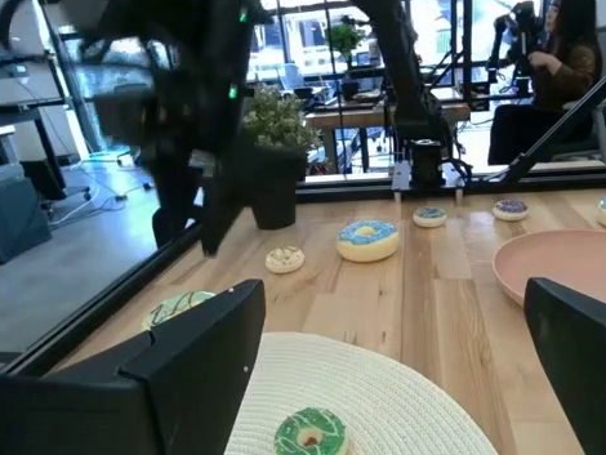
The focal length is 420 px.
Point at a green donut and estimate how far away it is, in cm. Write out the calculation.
Pixel: (310, 435)
Endpoints: (277, 431), (346, 431)
Apparent size = 346 − 277 = 69 px
True size ≈ 4.7 cm
Distance from the camera = focal length × true size ÷ apparent size = 420 × 4.7 ÷ 69 = 28.6 cm
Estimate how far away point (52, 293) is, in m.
2.37
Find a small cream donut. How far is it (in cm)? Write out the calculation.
Pixel: (430, 215)
Endpoints: (413, 217), (446, 217)
Apparent size = 446 − 413 = 33 px
True size ≈ 4.9 cm
Distance from the camera = focal length × true size ÷ apparent size = 420 × 4.9 ÷ 33 = 62.4 cm
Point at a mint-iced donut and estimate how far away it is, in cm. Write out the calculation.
Pixel: (370, 237)
Endpoints: (338, 241), (399, 241)
Apparent size = 399 − 338 = 61 px
True size ≈ 7.8 cm
Distance from the camera = focal length × true size ÷ apparent size = 420 × 7.8 ÷ 61 = 53.7 cm
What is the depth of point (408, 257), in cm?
53.4
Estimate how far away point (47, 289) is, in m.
2.43
